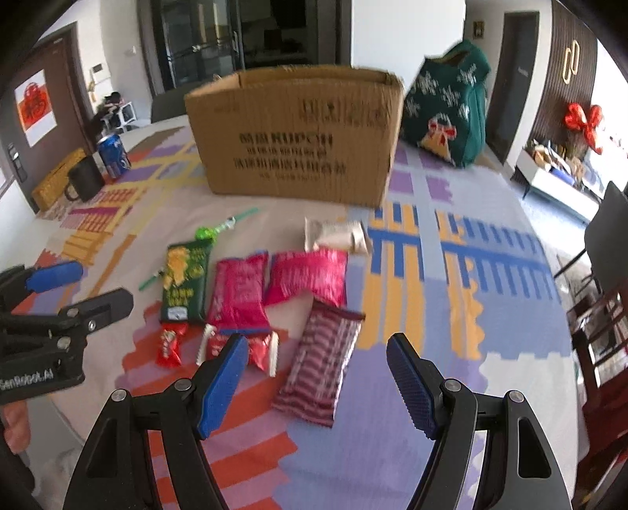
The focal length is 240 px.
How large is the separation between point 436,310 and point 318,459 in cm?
15.9

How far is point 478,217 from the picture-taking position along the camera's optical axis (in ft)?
0.906

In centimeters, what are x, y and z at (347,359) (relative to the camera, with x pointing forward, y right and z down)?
(17.2, 2.3, 6.7)

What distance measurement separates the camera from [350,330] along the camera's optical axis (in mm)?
185

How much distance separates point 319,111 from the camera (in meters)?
0.189

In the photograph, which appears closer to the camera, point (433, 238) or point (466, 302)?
point (466, 302)

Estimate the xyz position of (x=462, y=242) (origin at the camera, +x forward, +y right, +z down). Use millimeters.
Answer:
(249, 172, -33)

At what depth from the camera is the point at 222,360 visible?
0.285 feet

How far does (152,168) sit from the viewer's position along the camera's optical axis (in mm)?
392

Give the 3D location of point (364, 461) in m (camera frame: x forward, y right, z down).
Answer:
(0.129, 0.033, 0.135)

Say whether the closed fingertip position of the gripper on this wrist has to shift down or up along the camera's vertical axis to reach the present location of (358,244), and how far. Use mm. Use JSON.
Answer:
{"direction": "up", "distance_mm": 60}

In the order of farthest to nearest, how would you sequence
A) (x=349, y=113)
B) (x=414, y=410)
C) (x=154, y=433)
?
(x=349, y=113) → (x=154, y=433) → (x=414, y=410)

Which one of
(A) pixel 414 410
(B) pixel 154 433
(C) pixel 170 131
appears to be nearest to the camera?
(A) pixel 414 410

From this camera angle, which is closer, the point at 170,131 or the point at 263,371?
the point at 263,371

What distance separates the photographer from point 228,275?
0.684ft

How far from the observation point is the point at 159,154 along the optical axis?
1.440ft

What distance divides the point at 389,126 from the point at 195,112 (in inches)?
8.08

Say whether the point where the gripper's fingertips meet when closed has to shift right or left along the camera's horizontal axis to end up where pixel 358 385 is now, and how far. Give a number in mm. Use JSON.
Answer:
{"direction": "right", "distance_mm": 30}

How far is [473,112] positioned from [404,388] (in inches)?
17.05

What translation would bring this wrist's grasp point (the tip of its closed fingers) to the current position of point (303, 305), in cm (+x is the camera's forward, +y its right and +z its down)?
(7.7, -1.3, -0.7)

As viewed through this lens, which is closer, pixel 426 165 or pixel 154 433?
pixel 154 433

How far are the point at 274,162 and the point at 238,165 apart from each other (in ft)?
0.158

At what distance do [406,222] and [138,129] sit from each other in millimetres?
1106

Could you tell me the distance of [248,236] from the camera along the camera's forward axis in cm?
25.7

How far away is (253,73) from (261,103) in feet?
0.528

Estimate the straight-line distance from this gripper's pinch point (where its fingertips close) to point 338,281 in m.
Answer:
0.076

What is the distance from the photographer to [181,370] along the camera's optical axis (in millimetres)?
169
